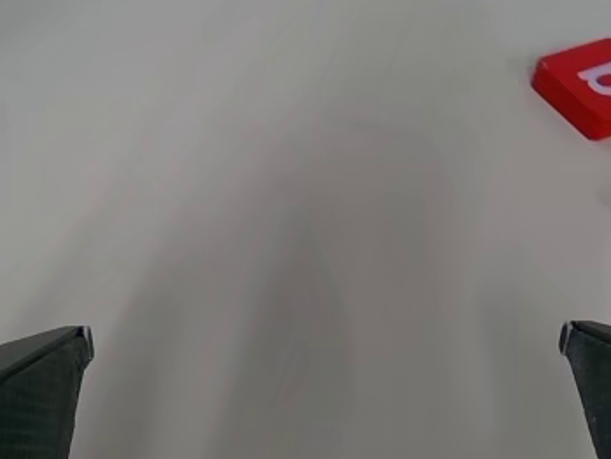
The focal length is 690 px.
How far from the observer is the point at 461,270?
166 mm

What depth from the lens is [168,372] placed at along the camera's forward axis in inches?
5.70

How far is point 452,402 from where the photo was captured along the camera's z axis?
141 mm

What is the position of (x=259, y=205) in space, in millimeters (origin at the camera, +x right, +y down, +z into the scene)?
(-12, -6, 179)

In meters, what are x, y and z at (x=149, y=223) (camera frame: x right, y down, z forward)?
(-0.039, -0.001, 0.174)

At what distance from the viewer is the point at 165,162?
0.619 feet

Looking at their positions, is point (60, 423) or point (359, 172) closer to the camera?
point (60, 423)

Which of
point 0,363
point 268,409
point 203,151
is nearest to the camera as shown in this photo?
point 0,363

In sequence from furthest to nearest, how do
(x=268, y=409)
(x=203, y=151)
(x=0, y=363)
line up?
(x=203, y=151) > (x=268, y=409) > (x=0, y=363)

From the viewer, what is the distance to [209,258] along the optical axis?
0.546ft

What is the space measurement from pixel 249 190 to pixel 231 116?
3.0 cm

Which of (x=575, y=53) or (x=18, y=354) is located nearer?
(x=18, y=354)

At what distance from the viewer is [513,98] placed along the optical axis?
0.695ft

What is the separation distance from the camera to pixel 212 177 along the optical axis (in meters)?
0.185

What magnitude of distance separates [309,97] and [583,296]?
0.316 feet

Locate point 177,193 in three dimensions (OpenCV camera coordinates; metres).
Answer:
(-0.033, -0.009, 0.181)

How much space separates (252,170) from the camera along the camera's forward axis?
0.187 meters

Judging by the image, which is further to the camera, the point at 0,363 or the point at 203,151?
the point at 203,151

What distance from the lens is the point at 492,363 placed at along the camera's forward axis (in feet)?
0.486

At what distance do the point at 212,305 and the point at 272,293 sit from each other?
1.4 centimetres

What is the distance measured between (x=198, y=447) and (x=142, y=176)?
0.080 m

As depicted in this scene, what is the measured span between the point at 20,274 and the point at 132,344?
35mm
